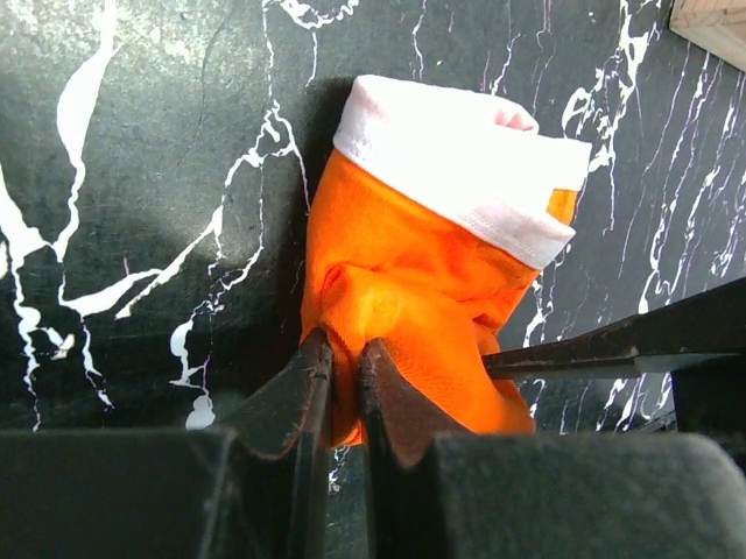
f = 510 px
**I need to know whether the cloth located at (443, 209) is less than 30 millimeters from the hand's fingertips.**
Nope

**Which way is the orange fabric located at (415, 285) from the fingertips, left or right, and how far?**
Probably 21 millimeters to the right.

**How far in the gripper's pointing direction does the orange fabric lie beyond the fingertips?**
Still 14 millimeters.

